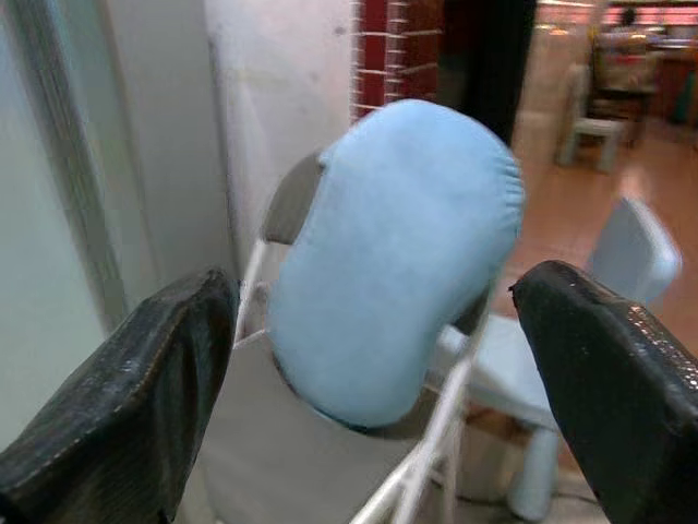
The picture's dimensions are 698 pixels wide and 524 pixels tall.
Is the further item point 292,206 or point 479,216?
point 292,206

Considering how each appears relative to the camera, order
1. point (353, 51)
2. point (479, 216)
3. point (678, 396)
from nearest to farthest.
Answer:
1. point (678, 396)
2. point (479, 216)
3. point (353, 51)

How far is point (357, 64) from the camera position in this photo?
0.713 m

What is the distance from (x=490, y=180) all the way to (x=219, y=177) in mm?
593

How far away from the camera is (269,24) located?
0.800 metres

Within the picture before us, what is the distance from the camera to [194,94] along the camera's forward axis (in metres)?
0.817

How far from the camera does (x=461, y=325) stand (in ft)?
1.840

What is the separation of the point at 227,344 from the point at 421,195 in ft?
1.545

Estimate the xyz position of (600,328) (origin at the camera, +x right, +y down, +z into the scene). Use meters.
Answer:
(0.041, 0.012, 0.072)

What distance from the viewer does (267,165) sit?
3.058ft

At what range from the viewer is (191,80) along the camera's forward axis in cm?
80.6

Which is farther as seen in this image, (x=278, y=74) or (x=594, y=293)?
(x=278, y=74)

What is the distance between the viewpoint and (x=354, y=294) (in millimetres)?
595

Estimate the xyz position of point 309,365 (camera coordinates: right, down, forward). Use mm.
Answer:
(-58, 161, 655)

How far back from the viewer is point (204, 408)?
0.079 m

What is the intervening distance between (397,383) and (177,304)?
1.693 feet

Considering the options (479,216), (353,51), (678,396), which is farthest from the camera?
(353,51)

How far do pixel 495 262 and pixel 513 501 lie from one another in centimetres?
67.0

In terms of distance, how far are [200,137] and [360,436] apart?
1.995 feet

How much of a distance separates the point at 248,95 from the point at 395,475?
0.728 m

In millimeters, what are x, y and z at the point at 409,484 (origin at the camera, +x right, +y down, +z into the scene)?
(78, 291, 565)

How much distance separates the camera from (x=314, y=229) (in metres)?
0.656

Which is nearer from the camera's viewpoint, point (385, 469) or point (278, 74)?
point (385, 469)
